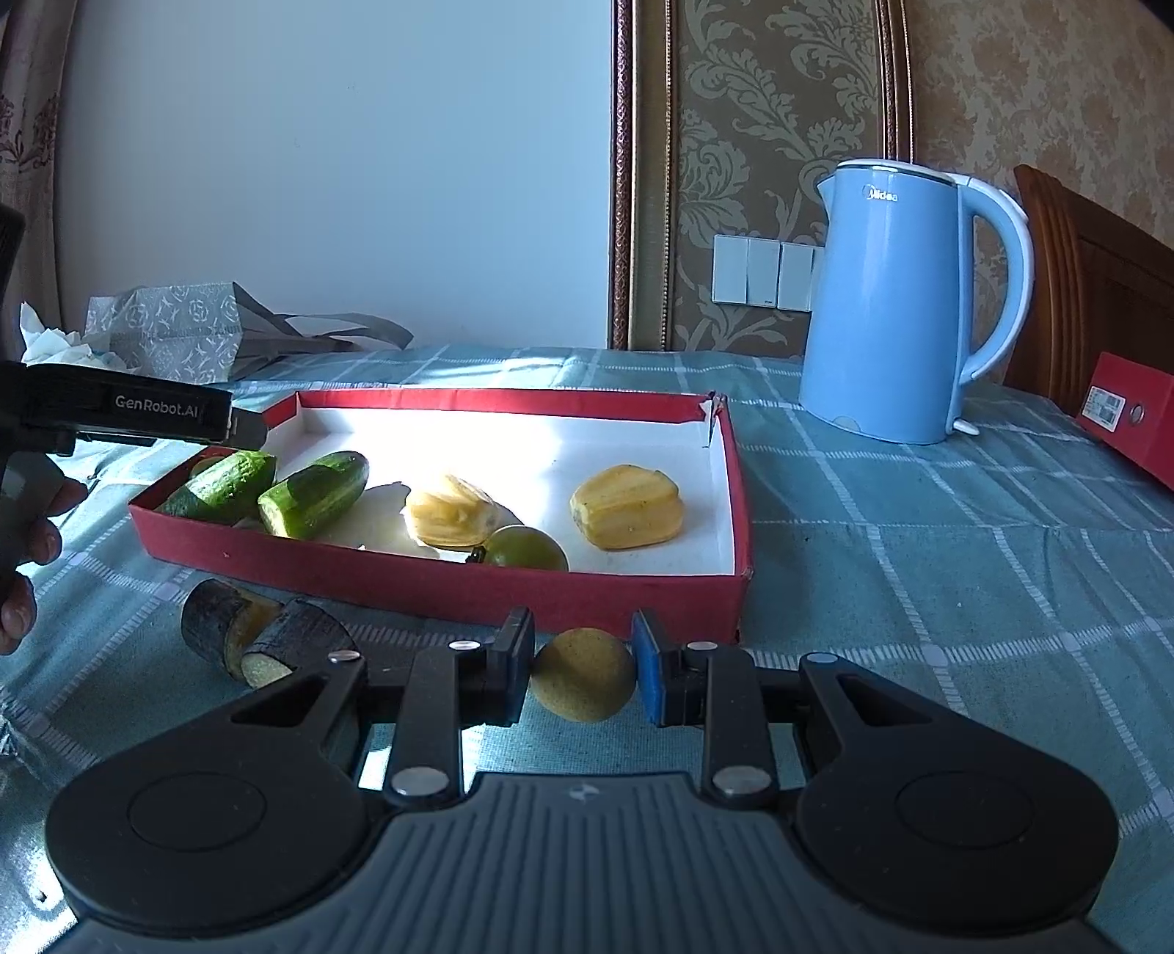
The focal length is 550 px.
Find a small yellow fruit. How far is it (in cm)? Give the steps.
Pixel: (625, 508)
Endpoints: (574, 519), (678, 494)
Size in the image = √((678 - 574)² + (519 - 494)²) = 107 px
Actual size ≈ 5.0 cm
Distance from the camera = focal length · actual size / size in the image = 550 · 5.0 / 107 = 25.7 cm
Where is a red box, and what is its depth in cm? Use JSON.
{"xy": [613, 425], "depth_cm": 36.0}
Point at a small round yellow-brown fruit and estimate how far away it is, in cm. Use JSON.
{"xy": [585, 674], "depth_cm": 12.0}
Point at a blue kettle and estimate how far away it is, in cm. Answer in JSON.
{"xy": [890, 362], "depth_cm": 38.4}
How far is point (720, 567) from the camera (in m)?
0.242
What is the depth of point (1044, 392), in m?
0.583
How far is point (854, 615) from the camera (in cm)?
21.4
